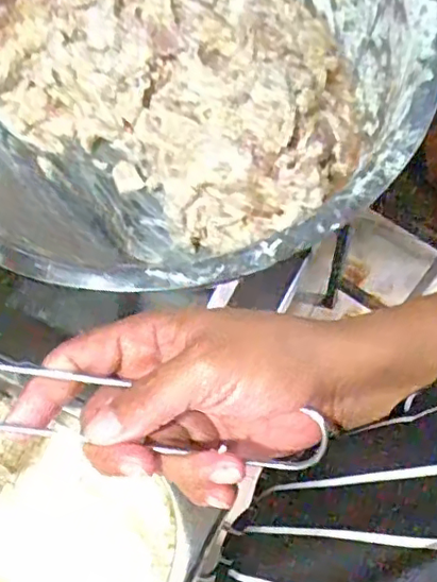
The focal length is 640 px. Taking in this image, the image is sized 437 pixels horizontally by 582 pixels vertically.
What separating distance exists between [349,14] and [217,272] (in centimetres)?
26.1

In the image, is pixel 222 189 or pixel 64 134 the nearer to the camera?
pixel 222 189

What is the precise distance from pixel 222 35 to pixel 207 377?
29.5 cm

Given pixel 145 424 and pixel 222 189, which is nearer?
pixel 145 424

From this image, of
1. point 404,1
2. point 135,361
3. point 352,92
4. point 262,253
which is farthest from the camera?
point 352,92

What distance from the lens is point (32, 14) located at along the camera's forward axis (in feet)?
1.612

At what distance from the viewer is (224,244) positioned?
1.479 ft

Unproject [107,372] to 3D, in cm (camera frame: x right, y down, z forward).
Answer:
(-4.7, 3.5, 27.3)

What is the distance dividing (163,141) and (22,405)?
254 millimetres

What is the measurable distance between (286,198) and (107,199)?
0.487 feet

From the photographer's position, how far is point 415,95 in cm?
38.4

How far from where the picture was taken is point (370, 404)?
0.279 m

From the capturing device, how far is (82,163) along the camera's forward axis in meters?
0.518

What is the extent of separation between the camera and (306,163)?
42.3cm

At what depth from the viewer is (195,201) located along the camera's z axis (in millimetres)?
455

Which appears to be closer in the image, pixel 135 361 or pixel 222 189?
pixel 135 361

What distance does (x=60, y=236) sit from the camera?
48.5 centimetres

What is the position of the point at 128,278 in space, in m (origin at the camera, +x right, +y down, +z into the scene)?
(-0.048, -0.005, 0.350)

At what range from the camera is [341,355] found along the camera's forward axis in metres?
0.273

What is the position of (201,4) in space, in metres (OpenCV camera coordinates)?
(-0.010, -0.189, 0.471)

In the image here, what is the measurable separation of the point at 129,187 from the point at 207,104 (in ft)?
0.284

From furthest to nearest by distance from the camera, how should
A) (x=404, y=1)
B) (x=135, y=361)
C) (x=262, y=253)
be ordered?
(x=404, y=1) > (x=262, y=253) > (x=135, y=361)
